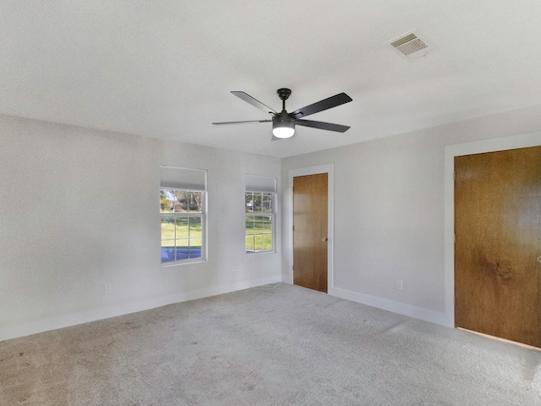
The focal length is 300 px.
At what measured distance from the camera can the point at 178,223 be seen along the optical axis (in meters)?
4.49

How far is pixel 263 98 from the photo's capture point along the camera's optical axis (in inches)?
109

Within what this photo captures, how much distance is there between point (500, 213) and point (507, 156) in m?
0.60

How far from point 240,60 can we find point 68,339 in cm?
326

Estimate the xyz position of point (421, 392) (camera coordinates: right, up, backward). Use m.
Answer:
(1.14, -1.43, -2.30)

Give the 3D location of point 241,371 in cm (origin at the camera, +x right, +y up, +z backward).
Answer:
(-25, -143, -254)

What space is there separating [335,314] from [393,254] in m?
1.15

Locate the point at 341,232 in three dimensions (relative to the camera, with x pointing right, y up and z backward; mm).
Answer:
(1123, -467, -4788)

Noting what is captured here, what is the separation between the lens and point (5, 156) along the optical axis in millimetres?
3105

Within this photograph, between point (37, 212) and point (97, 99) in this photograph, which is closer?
point (97, 99)

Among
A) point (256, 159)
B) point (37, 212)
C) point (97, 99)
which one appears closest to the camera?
point (97, 99)

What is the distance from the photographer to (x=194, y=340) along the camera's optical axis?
309 centimetres

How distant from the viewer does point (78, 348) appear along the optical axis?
289cm

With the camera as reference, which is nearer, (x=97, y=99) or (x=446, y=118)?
(x=97, y=99)

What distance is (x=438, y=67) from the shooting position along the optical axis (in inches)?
87.5

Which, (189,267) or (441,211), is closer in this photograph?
(441,211)

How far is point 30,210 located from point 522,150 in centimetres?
529

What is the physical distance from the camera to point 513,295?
319cm

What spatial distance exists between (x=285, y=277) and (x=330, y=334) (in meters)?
2.39

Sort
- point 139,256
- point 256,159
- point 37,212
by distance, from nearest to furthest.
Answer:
1. point 37,212
2. point 139,256
3. point 256,159

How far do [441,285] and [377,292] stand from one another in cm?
87

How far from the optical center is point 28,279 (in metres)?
3.21

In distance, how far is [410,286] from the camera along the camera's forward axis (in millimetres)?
3978
